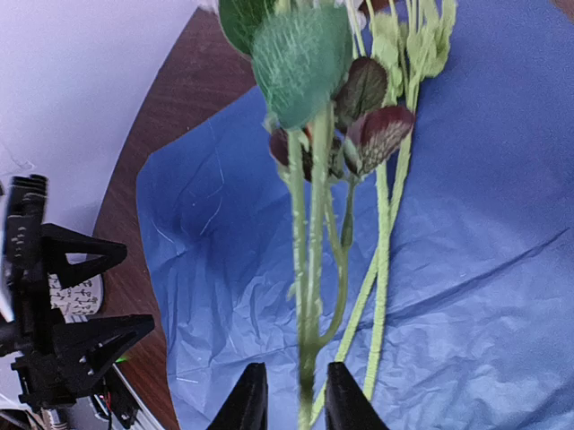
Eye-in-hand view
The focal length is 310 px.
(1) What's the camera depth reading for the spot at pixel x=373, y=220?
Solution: 23.4 cm
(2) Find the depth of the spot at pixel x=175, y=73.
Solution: 39.8 cm
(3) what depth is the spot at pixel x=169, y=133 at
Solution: 37.6 cm
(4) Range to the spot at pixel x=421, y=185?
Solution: 22.0 cm
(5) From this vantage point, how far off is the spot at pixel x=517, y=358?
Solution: 16.1 cm
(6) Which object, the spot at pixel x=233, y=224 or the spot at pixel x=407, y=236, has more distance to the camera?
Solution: The spot at pixel x=233, y=224
